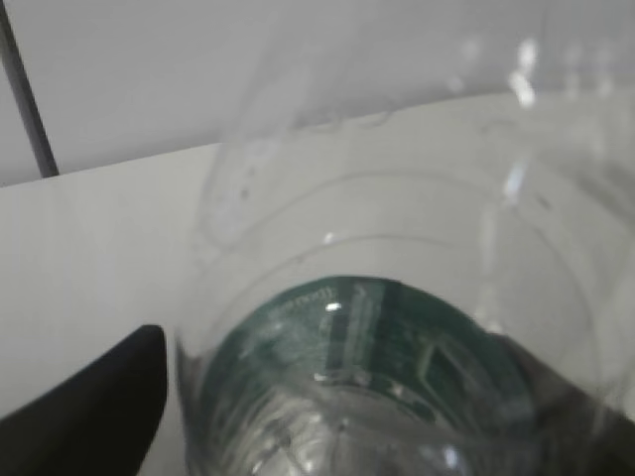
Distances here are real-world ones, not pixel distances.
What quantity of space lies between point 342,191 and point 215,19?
11.6 cm

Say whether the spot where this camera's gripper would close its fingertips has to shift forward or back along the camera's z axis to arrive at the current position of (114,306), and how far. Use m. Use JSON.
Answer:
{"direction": "forward", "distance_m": 0.076}

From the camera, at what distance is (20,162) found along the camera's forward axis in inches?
10.20

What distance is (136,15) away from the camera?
0.804 feet

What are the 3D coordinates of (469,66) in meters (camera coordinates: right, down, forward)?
(0.121, -0.124, 0.392)

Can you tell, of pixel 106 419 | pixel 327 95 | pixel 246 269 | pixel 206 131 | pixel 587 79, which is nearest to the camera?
pixel 106 419

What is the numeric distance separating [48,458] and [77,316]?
0.134 meters

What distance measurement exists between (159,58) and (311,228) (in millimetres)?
123

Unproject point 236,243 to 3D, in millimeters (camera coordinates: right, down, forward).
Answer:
(-38, 10, 231)

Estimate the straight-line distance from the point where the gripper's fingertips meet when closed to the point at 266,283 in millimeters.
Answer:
96

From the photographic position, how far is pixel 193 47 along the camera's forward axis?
0.269 meters

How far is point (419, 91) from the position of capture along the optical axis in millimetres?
380

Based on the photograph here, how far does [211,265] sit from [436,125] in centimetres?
19.7

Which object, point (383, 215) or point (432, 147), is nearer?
point (383, 215)

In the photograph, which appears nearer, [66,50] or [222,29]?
[66,50]

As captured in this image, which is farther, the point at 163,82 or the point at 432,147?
the point at 432,147

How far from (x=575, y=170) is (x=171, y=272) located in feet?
0.806

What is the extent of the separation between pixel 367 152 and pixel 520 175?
9.3 cm

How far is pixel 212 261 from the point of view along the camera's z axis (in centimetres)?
22.0

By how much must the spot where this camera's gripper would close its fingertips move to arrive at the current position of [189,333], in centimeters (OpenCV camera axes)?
(-5.2, 1.1, 6.7)

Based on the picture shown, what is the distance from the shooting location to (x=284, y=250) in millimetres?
231

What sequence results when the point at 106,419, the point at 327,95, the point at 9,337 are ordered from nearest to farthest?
the point at 106,419 < the point at 9,337 < the point at 327,95

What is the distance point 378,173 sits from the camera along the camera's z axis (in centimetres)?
29.0

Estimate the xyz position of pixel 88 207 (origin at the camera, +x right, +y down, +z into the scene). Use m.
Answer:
(-0.113, -0.007, 0.244)

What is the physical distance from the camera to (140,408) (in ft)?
0.339

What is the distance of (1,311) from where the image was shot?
7.51 inches

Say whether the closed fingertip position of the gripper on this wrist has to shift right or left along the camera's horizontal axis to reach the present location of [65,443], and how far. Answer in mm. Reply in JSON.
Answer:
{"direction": "left", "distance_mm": 40}
